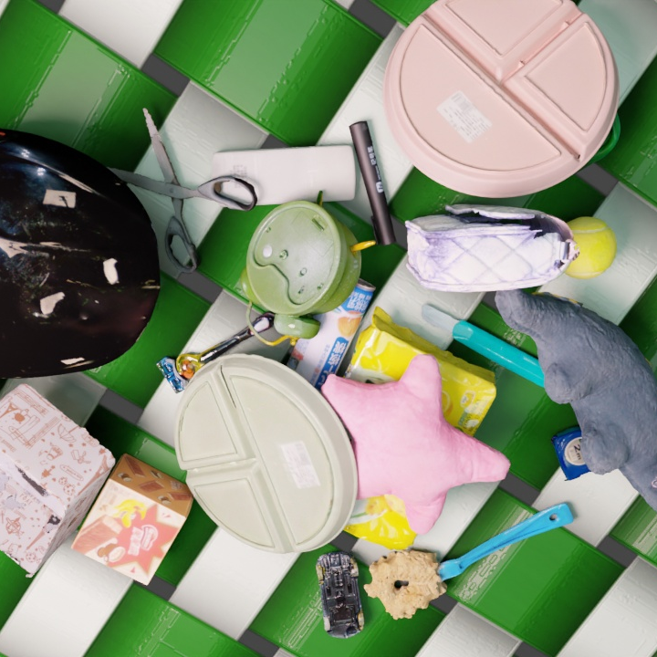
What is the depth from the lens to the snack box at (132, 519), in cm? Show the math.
Edges: (161, 471), (108, 567)
Physical size parallel to the image plane: about 12.2 cm
Apparent size = sqrt((161 - 108)^2 + (567 - 471)^2) = 110 px
Focal length: about 840 px
Distance = focal length * physical size / apparent size = 840 * 12.2 / 110 = 93.2 cm
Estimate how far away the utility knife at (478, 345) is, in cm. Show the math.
Edges: (422, 310), (543, 375)
Physical size parallel to the image plane: about 15.3 cm
Apparent size = sqrt((543 - 422)^2 + (375 - 310)^2) = 137 px
Distance = focal length * physical size / apparent size = 840 * 15.3 / 137 = 93.8 cm
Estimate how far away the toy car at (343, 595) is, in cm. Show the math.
Edges: (334, 552), (347, 638)
Physical size parallel to the image plane: about 10.2 cm
Apparent size = sqrt((347 - 334)^2 + (638 - 552)^2) = 87 px
Distance = focal length * physical size / apparent size = 840 * 10.2 / 87 = 98.5 cm
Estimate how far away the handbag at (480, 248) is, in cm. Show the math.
Edges: (407, 250), (578, 250)
Physical size parallel to the image plane: about 16.6 cm
Apparent size = 578 - 407 = 171 px
Distance = focal length * physical size / apparent size = 840 * 16.6 / 171 = 81.5 cm
